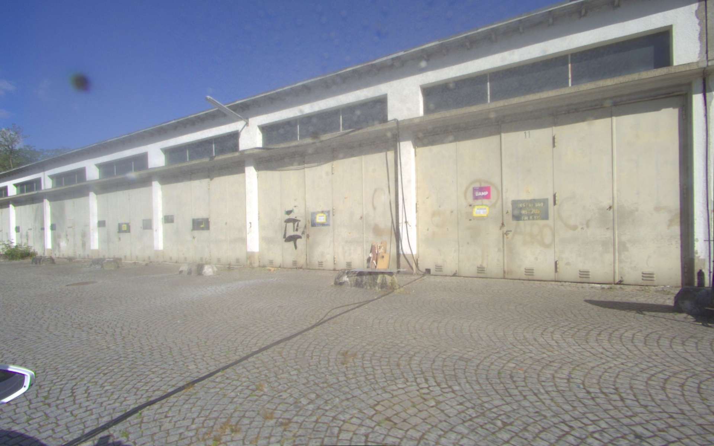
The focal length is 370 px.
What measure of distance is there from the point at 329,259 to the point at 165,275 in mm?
4913

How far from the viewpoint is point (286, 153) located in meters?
12.2

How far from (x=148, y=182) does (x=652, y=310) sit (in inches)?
716

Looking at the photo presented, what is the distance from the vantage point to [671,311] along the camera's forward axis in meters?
5.25

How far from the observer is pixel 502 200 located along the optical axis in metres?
8.59

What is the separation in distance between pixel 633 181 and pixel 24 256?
2847 centimetres

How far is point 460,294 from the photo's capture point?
699 centimetres

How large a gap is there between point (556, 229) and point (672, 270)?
6.88 ft

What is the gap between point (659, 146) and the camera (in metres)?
7.09

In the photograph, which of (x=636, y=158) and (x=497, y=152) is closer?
(x=636, y=158)

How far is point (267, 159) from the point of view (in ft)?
41.7

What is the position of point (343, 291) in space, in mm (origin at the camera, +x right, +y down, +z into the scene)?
(-298, 1225, 7583)

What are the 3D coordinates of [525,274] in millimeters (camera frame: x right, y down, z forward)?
(3839, 982, 8357)

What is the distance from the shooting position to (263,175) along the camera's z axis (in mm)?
12747

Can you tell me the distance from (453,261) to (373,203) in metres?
2.75

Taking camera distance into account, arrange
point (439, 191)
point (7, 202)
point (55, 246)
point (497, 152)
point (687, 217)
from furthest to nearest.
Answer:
1. point (7, 202)
2. point (55, 246)
3. point (439, 191)
4. point (497, 152)
5. point (687, 217)

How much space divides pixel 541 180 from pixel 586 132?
124 cm

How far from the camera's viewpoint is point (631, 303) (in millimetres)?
5941

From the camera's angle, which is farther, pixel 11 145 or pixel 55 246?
pixel 11 145

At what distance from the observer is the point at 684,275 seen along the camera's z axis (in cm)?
691

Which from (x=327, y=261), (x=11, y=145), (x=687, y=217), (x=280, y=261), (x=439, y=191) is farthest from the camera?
(x=11, y=145)

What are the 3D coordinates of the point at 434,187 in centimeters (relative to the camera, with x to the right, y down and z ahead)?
(200, -105, 949)

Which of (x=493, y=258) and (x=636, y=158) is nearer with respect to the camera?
(x=636, y=158)
